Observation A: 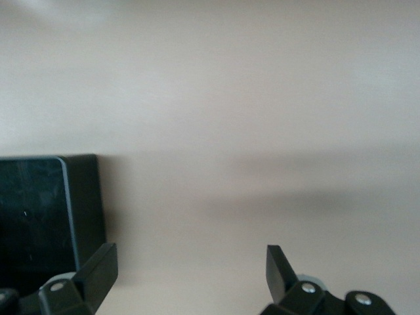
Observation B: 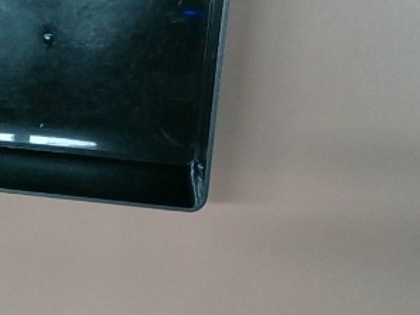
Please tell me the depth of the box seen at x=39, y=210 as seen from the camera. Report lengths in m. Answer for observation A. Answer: 0.470 metres
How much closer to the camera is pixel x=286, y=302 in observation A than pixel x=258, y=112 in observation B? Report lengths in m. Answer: 0.435 metres
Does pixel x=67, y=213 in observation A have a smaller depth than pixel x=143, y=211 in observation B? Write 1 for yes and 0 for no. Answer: 1
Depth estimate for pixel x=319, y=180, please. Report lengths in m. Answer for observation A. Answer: 0.424 metres
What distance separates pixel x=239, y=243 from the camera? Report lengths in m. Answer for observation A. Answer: 0.452 metres
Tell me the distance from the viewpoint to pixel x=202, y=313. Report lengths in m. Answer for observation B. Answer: 0.587 metres
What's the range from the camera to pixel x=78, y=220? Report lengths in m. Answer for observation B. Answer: 0.557 metres
